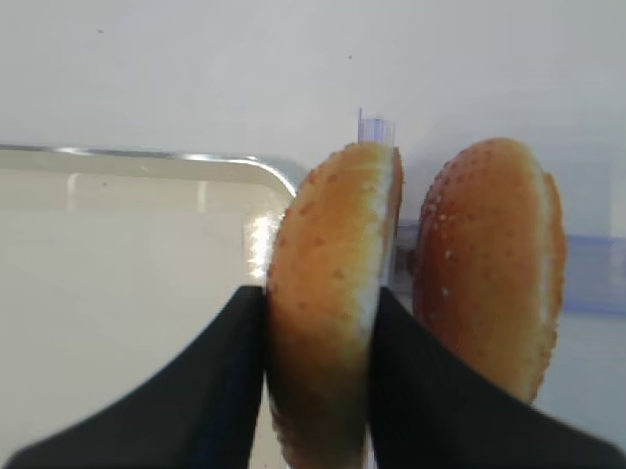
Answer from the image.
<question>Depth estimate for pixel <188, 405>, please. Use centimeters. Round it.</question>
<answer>Roughly 7 centimeters.</answer>
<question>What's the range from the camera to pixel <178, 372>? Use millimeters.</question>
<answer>Looks like 80 millimeters.</answer>
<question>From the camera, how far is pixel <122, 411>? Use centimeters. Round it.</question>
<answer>I'd estimate 7 centimeters.</answer>
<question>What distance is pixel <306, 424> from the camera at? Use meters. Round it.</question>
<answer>It's roughly 0.11 meters from the lens.</answer>
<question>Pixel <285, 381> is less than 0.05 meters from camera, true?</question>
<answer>Nope.</answer>
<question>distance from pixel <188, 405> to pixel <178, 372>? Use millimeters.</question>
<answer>Close to 11 millimeters.</answer>
